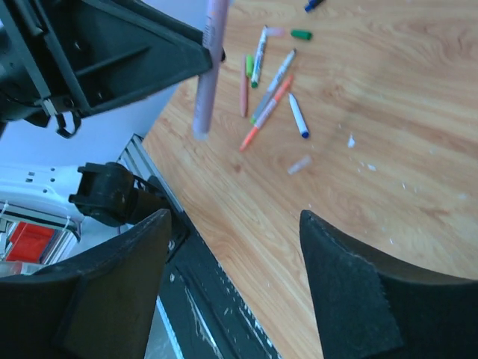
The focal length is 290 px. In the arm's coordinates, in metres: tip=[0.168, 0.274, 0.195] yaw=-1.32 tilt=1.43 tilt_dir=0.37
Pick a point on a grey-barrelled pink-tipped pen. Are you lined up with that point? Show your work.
Grey-barrelled pink-tipped pen: at (213, 37)
Where the gripper would land, going straight down: (356, 273)
Error right in the image ≈ 0.023 m, after correcting for the viewing angle (in raw pixels, the point is left of the landing spot)
Error up in the image ≈ 0.083 m
Image right, in the arm's axes = (cos(yaw), sin(yaw)) = (cos(-1.32), sin(-1.32)) = (0.248, -0.969)
Image up, in the arm's axes = (-sin(yaw), cos(yaw)) = (0.969, 0.248)
Move = error right * image right + error up * image up = 0.023 * (0.248, -0.969) + 0.083 * (0.969, 0.248) = (0.086, -0.002) m
Goal = tip + move = (0.168, 0.274) + (0.086, -0.002) = (0.254, 0.272) m
Length of the move = sqrt(0.086^2 + (-0.002)^2) = 0.086 m
Lined up (within 0.02 m)? 0.086 >= 0.02, so no
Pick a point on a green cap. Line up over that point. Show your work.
Green cap: at (301, 34)
Where the gripper would land, going straight down: (356, 273)
Error right in the image ≈ -0.007 m
Error up in the image ≈ 0.355 m
Image right, in the arm's axes = (cos(yaw), sin(yaw)) = (cos(-1.32), sin(-1.32)) = (0.248, -0.969)
Image up, in the arm's axes = (-sin(yaw), cos(yaw)) = (0.969, 0.248)
Move = error right * image right + error up * image up = -0.007 * (0.248, -0.969) + 0.355 * (0.969, 0.248) = (0.342, 0.095) m
Goal = tip + move = (0.168, 0.274) + (0.342, 0.095) = (0.510, 0.369) m
Length of the move = sqrt(0.342^2 + 0.095^2) = 0.355 m
Lined up before the move (within 0.02 m)? 0.355 >= 0.02, so no
